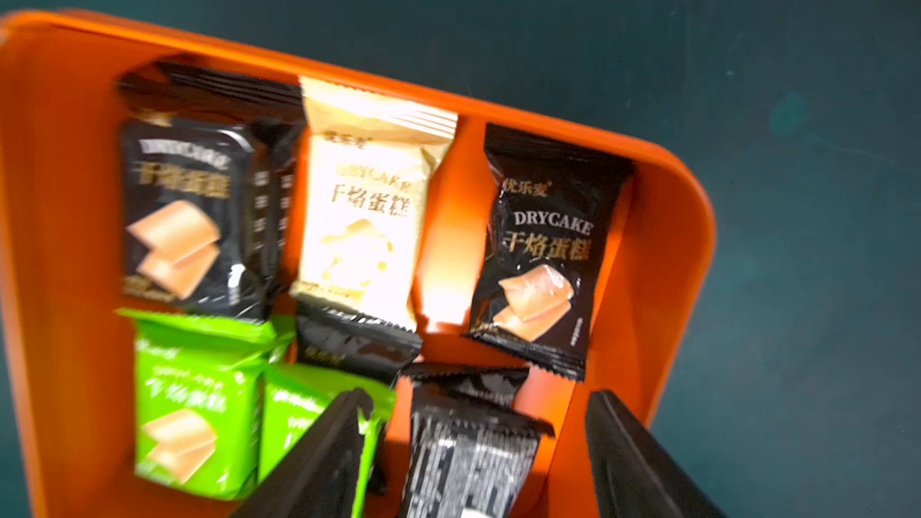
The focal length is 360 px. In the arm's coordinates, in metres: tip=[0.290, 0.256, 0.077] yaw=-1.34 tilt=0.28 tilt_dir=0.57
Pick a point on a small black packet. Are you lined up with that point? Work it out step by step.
Small black packet: pixel (485, 383)
Where the gripper would land: (472, 328)
Error right in the image ≈ 0.006 m
Error up in the image ≈ -0.022 m
Image right, in the arm's axes = (cos(yaw), sin(yaw)) = (cos(-1.34), sin(-1.34)) = (0.229, -0.973)
Image up, in the arm's axes = (-sin(yaw), cos(yaw)) = (0.973, 0.229)
Move = error right × image right + error up × image up = 0.006 × (0.229, -0.973) + (-0.022) × (0.973, 0.229) = (-0.020, -0.011) m
Target = tip + move = (0.290, 0.256) + (-0.020, -0.011) = (0.270, 0.245) m
Length of the move = √((-0.020)² + (-0.011)²) = 0.023 m
Lined up (within 0.02 m)? 0.023 ≥ 0.02, so no
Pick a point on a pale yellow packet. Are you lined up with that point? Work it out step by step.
Pale yellow packet: pixel (380, 138)
Where the gripper would land: (472, 328)
Error right in the image ≈ -0.035 m
Error up in the image ≈ 0.069 m
Image right, in the arm's axes = (cos(yaw), sin(yaw)) = (cos(-1.34), sin(-1.34)) = (0.229, -0.973)
Image up, in the arm's axes = (-sin(yaw), cos(yaw)) = (0.973, 0.229)
Move = error right × image right + error up × image up = -0.035 × (0.229, -0.973) + 0.069 × (0.973, 0.229) = (0.059, 0.050) m
Target = tip + move = (0.290, 0.256) + (0.059, 0.050) = (0.349, 0.306) m
Length of the move = √(0.059² + 0.050²) = 0.077 m
Lined up (within 0.02 m)? 0.077 ≥ 0.02, so no
